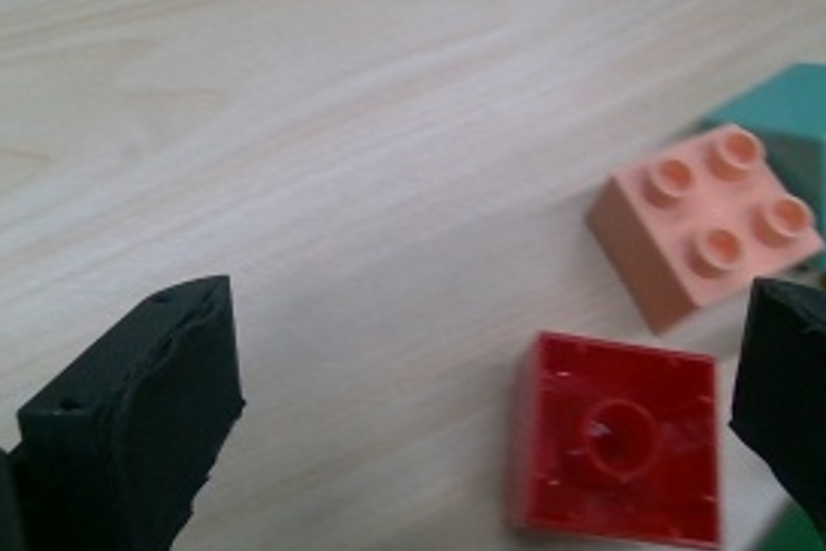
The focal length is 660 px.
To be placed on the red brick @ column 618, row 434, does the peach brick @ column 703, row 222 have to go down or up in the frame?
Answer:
down
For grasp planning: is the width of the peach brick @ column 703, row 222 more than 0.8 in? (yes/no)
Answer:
Yes.
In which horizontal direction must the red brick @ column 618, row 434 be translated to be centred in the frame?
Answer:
left
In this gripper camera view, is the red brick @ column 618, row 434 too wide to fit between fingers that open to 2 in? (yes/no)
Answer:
No.
